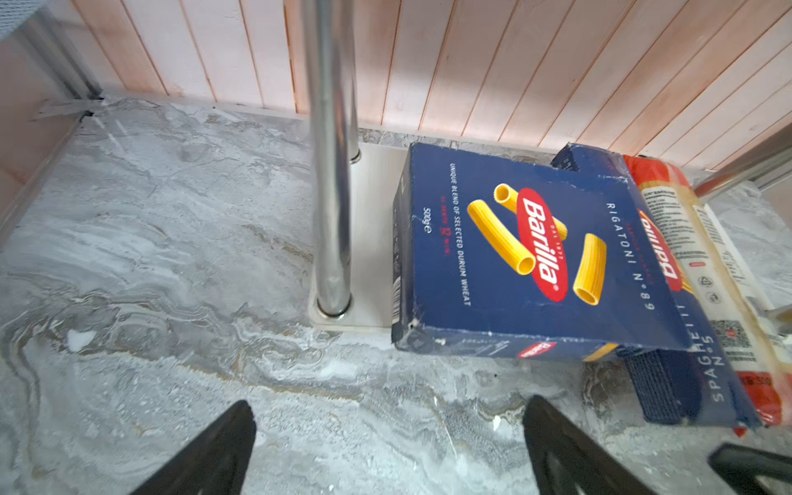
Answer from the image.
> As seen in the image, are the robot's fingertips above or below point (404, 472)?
above
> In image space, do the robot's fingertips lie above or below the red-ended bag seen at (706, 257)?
below
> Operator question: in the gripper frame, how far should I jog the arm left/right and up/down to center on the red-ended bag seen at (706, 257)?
right by 326 mm, down by 39 mm
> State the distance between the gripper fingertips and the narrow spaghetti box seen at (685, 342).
221 mm
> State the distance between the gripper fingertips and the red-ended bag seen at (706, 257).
376 mm
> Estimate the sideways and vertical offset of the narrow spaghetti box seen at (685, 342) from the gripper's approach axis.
right by 202 mm, down by 44 mm
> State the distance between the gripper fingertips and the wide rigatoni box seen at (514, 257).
139 mm
